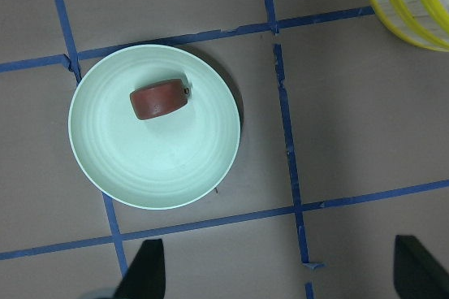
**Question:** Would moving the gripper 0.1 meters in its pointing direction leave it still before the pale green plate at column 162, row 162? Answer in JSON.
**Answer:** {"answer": true}

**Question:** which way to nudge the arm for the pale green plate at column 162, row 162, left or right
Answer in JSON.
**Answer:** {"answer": "left"}

